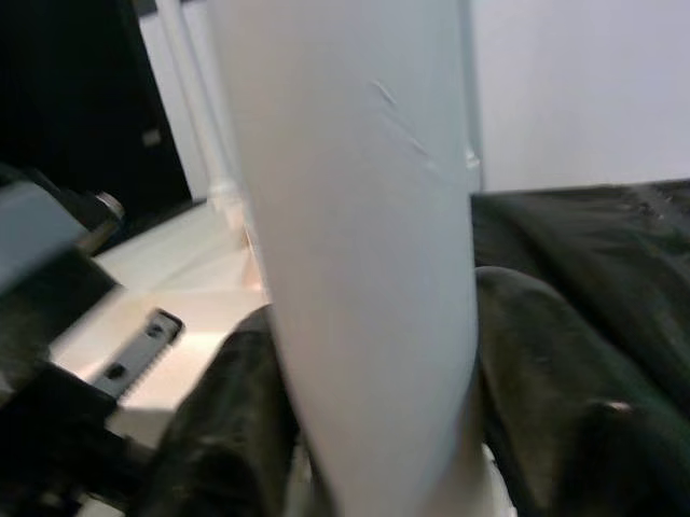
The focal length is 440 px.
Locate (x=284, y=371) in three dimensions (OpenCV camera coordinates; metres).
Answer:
(-0.009, 0.018, 0.065)

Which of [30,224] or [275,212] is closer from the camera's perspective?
[275,212]

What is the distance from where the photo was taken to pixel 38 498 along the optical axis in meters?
0.11

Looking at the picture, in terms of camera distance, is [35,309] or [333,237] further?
[35,309]

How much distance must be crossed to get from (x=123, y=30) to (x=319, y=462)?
95.9 cm

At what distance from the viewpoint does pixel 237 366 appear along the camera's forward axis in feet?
0.20

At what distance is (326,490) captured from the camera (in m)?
0.07

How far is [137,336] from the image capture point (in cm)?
15.7

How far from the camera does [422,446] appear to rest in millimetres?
67

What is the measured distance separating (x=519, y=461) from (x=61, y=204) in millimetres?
97

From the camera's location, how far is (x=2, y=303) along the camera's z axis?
0.252 ft

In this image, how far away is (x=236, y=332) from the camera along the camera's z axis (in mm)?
67

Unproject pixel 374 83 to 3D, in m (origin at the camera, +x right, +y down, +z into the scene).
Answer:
(0.004, -0.022, 0.057)

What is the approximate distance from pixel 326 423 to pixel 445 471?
20mm

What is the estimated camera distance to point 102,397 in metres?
0.13

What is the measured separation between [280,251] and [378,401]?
1.04 inches
